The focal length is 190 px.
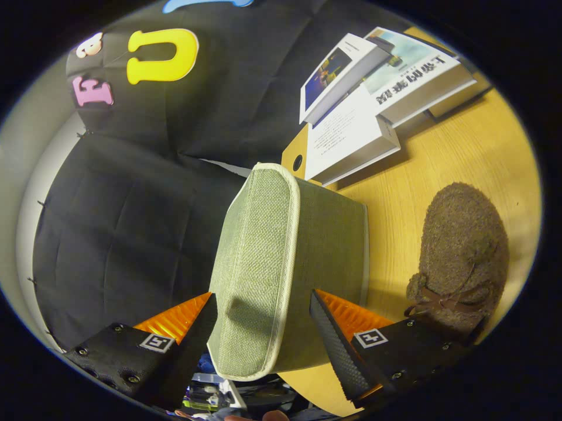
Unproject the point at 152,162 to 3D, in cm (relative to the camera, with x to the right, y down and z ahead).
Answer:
(-72.4, -32.9, 89.0)

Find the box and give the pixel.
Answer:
[287,258]

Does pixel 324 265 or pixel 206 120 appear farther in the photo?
pixel 206 120

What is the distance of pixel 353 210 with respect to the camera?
0.254m

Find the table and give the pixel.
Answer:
[445, 169]

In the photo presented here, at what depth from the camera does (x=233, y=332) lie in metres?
0.131

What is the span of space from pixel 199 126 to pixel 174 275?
32.26 inches

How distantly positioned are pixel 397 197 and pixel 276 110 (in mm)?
559

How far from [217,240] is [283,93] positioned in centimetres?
79.0

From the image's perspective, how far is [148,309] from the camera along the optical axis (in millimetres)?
674

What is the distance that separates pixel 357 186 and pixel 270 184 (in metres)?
0.183

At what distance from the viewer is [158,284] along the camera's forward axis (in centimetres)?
74.3

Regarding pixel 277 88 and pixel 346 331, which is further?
pixel 277 88

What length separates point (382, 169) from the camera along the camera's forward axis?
254 millimetres

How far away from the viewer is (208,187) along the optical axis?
0.946 m

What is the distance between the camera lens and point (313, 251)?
0.198m

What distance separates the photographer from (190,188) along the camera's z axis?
3.026ft

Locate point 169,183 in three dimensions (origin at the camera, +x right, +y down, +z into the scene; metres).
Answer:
(-0.591, -0.174, 0.896)

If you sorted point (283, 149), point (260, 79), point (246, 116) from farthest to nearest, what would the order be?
point (283, 149) → point (246, 116) → point (260, 79)

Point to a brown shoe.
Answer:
(459, 258)
